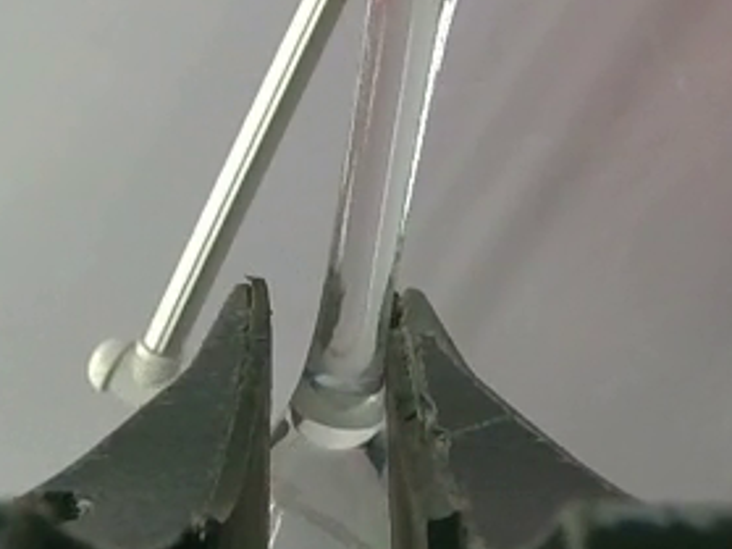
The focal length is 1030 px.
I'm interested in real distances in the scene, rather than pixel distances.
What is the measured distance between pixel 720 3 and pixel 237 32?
321mm

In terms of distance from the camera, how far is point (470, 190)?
0.695m

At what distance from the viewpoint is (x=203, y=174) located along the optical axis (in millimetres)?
690

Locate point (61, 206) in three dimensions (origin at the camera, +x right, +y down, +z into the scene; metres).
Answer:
(-0.209, -0.047, 0.697)

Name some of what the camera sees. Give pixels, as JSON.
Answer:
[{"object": "stem", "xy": [389, 135]}]

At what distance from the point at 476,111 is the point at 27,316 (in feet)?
1.113

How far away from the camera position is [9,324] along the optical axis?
711 millimetres

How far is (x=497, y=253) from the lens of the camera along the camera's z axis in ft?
2.294

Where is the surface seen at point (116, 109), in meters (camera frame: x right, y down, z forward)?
(-0.169, -0.113, 0.686)

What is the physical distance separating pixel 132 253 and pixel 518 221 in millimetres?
263

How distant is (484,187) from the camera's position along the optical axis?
694mm

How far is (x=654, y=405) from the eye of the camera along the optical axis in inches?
27.86

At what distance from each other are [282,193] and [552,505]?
62.9 centimetres

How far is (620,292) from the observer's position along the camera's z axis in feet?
2.292

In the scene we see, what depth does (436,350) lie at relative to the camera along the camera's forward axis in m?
0.116
